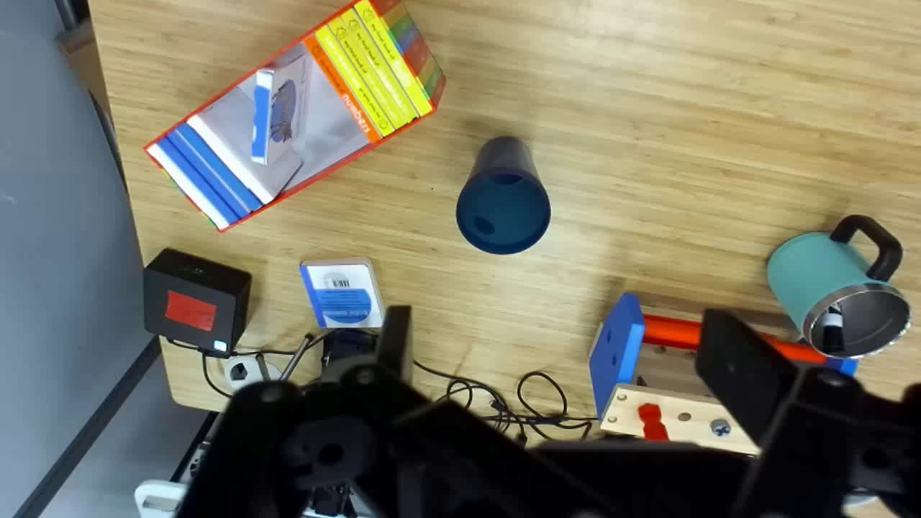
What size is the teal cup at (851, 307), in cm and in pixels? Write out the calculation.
True size ≈ 13.4 cm
Endpoints: (822, 232), (870, 353)
Size in pixels = √((870 − 822)² + (353 − 232)²) = 130 px
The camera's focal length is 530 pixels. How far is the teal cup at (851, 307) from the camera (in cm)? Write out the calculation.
Distance from the camera = focal length × true size ÷ size in pixels = 530 × 13.4 ÷ 130 = 54.6 cm
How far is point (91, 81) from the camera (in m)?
1.003
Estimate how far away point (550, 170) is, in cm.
58.5
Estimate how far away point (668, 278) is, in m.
0.646
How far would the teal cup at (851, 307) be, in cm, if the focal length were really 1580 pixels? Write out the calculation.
Distance from the camera = focal length × true size ÷ size in pixels = 1580 × 13.4 ÷ 130 = 162.9 cm
